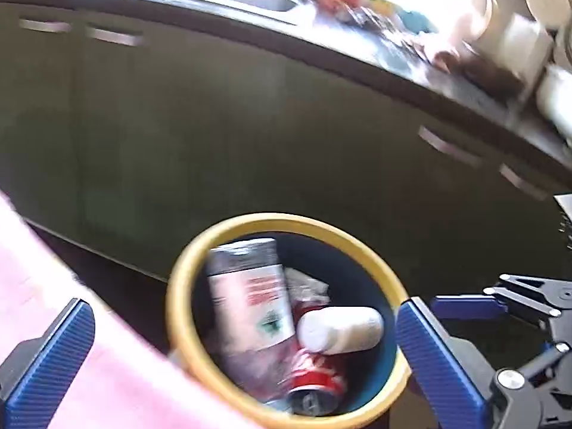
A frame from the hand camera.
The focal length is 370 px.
What does the white label measure across?
a: 11cm
b: 6cm
c: 30cm
d: 18cm
b
how far apart the red soda can located at (315, 376) and the white bottle located at (329, 330)
a: 12cm
b: 4cm
c: 7cm
b
Estimate depth: the red soda can.
a: 30cm
b: 120cm
c: 241cm
d: 60cm
a
